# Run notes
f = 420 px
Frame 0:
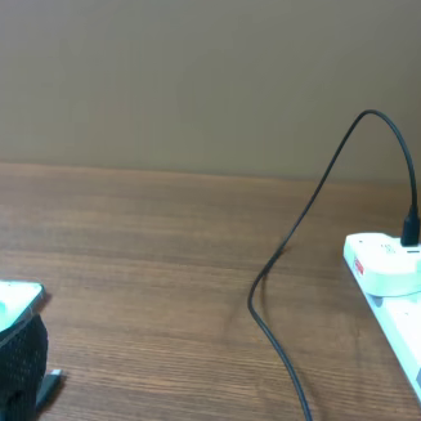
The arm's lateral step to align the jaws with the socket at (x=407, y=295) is 13.4 cm right.
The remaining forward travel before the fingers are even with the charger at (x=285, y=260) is 30.2 cm.
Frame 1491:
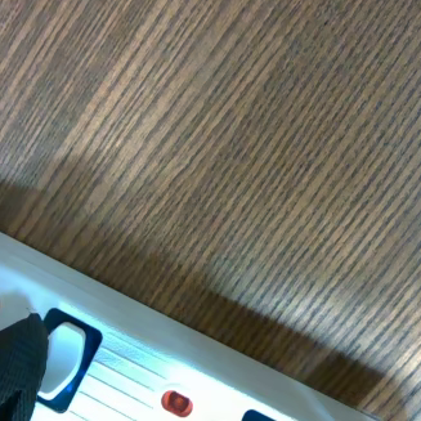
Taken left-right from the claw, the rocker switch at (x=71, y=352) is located 4.3 cm left.
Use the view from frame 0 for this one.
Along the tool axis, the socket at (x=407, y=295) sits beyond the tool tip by 21.3 cm.
